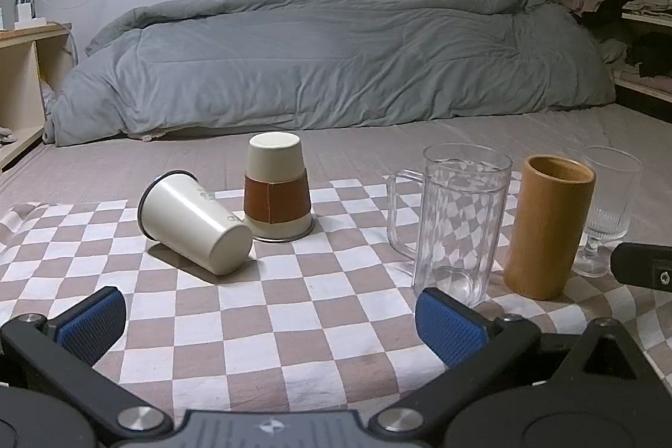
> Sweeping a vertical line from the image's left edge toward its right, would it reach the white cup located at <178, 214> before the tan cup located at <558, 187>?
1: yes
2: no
1
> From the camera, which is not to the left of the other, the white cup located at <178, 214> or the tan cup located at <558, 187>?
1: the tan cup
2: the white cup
1
